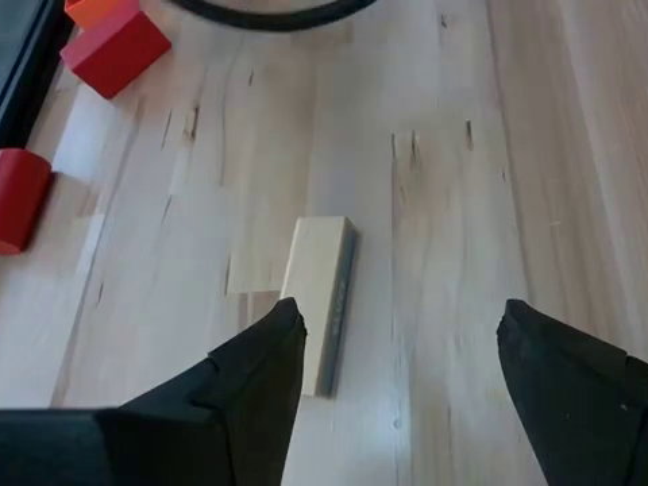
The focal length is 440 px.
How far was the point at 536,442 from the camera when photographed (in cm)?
8.3

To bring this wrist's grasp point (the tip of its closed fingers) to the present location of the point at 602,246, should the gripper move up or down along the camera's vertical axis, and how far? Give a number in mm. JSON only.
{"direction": "up", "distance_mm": 19}

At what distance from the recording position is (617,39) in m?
0.19

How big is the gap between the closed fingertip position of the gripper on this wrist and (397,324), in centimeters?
7.2

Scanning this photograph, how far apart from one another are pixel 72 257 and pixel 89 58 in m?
0.13

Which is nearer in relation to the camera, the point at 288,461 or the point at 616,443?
the point at 616,443

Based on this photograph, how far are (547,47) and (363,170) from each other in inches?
4.24

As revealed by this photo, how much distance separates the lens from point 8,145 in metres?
0.32

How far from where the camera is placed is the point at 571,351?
0.236 ft

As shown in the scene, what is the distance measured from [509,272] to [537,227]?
22 mm

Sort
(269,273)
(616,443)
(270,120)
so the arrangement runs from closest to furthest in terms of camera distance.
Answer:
1. (616,443)
2. (269,273)
3. (270,120)

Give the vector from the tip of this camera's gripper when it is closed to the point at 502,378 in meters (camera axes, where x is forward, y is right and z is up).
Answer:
(0.047, 0.047, -0.030)

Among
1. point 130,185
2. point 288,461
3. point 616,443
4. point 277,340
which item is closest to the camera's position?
point 616,443

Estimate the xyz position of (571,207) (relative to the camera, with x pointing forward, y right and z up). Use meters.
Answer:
(0.170, 0.101, 0.015)

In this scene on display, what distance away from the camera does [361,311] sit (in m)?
0.19

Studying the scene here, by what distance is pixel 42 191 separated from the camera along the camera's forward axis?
0.29 metres

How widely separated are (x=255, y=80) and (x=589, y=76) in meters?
0.18

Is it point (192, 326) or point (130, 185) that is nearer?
point (192, 326)

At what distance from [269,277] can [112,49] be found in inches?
8.00

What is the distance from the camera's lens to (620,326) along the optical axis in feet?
0.48

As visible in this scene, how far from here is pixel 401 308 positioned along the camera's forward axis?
0.18 metres

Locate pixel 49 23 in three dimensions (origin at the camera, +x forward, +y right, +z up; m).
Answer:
(0.365, -0.217, 0.175)

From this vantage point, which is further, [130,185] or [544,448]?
[130,185]

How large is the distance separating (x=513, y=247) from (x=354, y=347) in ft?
0.25

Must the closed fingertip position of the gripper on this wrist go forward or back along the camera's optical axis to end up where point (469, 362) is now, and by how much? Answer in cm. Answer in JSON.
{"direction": "forward", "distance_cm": 5.3}

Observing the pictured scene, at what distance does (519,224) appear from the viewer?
0.17 meters

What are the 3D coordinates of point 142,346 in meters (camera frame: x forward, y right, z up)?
(0.221, -0.088, -0.051)
